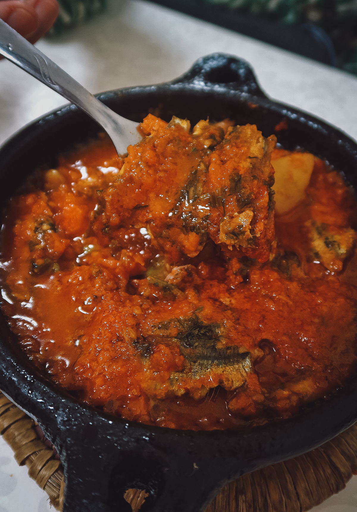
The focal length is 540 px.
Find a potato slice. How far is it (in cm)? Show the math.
Location: (291, 180)
Edges: (280, 214), (300, 153)
Size in the image = sqrt((300 - 280)**2 + (214 - 153)**2) = 64 px
Real size ~ 3.9 cm
Depth = focal length * real size / size in the image = 540 * 3.9 / 64 = 32.9 cm
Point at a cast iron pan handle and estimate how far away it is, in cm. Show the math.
Location: (222, 75)
Edges: (171, 82), (256, 79)
Size in the image = sqrt((256 - 171)**2 + (82 - 79)**2) = 85 px
Real size ~ 5.6 cm
Depth = focal length * real size / size in the image = 540 * 5.6 / 85 = 35.6 cm
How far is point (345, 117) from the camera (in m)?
0.468
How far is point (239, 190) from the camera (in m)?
0.270
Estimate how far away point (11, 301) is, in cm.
28.8
